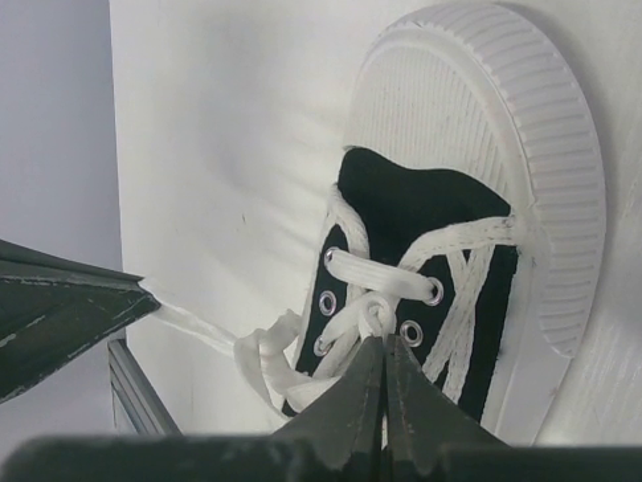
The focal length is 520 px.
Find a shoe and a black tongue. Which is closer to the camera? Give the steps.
Shoe: at (463, 228), depth: about 14.4 cm
Black tongue: at (399, 201), depth: about 16.5 cm
Depths: 14.4 < 16.5
Closer to the camera: shoe
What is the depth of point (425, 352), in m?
0.16
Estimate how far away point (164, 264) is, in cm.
48.3
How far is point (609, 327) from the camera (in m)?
0.16
